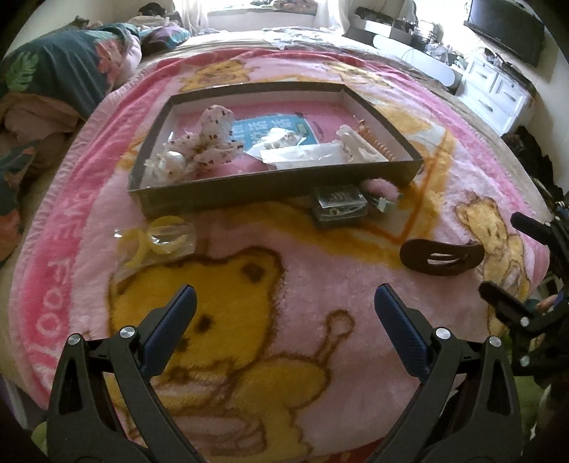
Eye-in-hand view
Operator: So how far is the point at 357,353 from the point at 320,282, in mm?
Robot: About 59 millimeters, straight-line.
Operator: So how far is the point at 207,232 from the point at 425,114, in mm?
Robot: About 519 millimeters, straight-line.
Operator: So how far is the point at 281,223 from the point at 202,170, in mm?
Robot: About 93 millimeters, straight-line.
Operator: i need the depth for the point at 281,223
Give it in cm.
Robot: I'd estimate 18.5 centimeters.
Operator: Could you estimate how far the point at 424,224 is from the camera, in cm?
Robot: Its depth is about 19.6 centimeters.
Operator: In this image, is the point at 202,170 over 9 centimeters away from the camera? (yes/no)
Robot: yes
